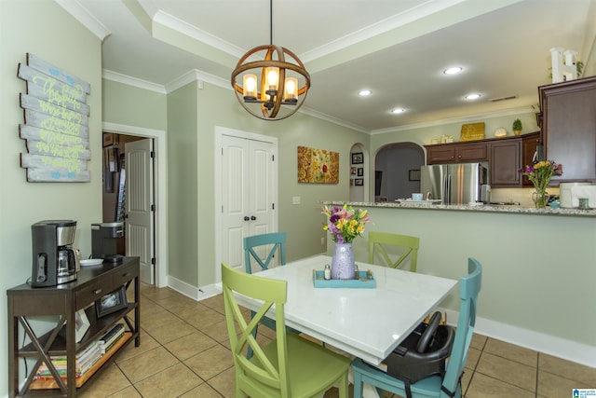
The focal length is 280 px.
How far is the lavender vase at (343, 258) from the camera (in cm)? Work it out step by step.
Opposite edges: (343, 242), (342, 279)
Actual span ≈ 22.6 cm
Span in the image = √((343 - 342)² + (279 - 242)²) = 37 px
Depth = focal length × actual span / span in the image = 280 × 22.6 / 37 = 171.0 cm
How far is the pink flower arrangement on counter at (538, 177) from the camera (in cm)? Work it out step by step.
Opposite edges: (534, 187), (561, 165)
Actual span ≈ 28.9 cm
Span in the image = √((561 - 534)² + (187 - 165)²) = 35 px
Depth = focal length × actual span / span in the image = 280 × 28.9 / 35 = 231.2 cm
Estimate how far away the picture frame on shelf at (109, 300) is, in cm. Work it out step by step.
Opposite edges: (95, 309), (126, 296)
Actual span ≈ 26.0 cm
Span in the image = √((126 - 95)² + (309 - 296)²) = 34 px
Depth = focal length × actual span / span in the image = 280 × 26.0 / 34 = 214.1 cm
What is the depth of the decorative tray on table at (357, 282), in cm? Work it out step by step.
Opposite edges: (312, 278), (374, 279)
Actual span ≈ 36.7 cm
Span in the image = √((374 - 312)² + (279 - 278)²) = 62 px
Depth = focal length × actual span / span in the image = 280 × 36.7 / 62 = 165.7 cm
